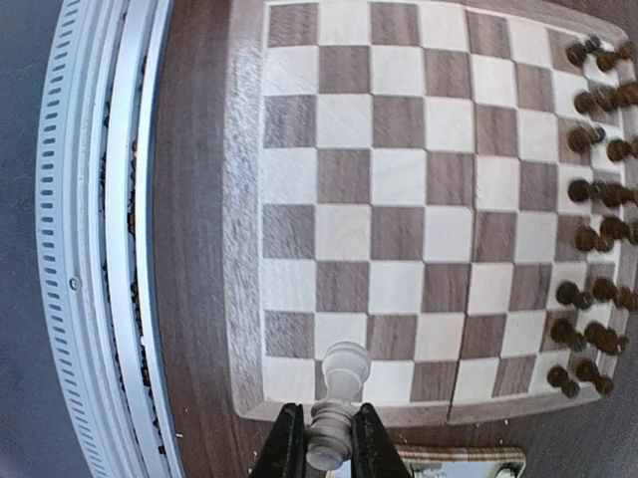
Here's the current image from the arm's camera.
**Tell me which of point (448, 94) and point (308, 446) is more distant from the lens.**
point (448, 94)

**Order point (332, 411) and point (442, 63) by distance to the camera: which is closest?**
point (332, 411)

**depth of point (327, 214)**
roughly 18.2 centimetres

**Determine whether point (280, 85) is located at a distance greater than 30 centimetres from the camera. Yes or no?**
no

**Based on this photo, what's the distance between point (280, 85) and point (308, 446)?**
roughly 17.3 centimetres

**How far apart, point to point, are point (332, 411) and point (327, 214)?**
roughly 11.6 centimetres

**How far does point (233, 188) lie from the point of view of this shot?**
roughly 18.5 centimetres

